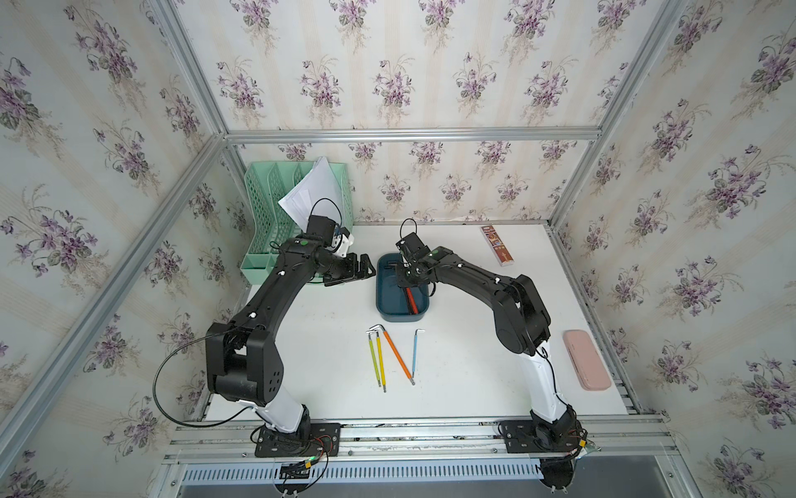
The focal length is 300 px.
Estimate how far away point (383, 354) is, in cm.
88.9
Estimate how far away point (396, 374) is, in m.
0.85
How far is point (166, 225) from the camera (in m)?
0.70
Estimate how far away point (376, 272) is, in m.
0.82
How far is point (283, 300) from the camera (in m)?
0.52
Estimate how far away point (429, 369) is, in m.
0.86
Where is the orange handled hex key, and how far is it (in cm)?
(387, 336), 92.2 cm
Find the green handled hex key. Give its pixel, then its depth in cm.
(368, 333), 92.8 cm
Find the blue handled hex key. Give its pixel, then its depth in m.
(415, 337), 0.925 m
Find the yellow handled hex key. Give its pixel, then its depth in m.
(380, 353), 0.888 m
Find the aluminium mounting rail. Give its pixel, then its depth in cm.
(390, 441), 75.8 cm
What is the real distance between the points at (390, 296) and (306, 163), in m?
0.54
